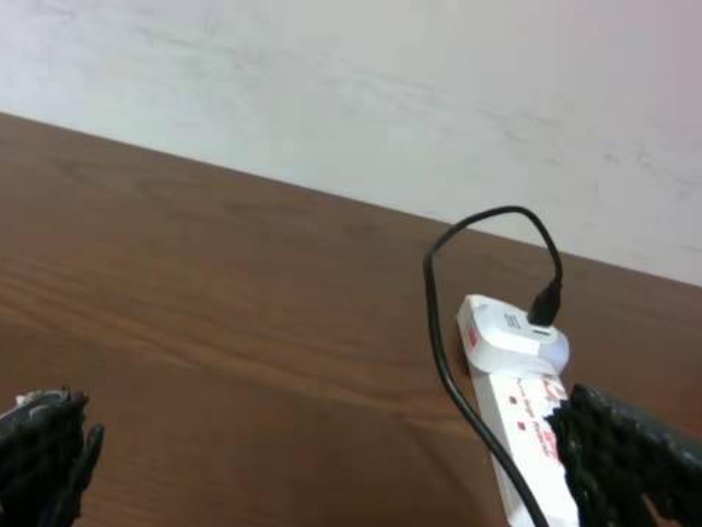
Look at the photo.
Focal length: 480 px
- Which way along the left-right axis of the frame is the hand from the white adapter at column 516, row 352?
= left
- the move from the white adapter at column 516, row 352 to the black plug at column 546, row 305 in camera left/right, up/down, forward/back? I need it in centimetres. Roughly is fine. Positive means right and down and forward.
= [+2, -3, +1]
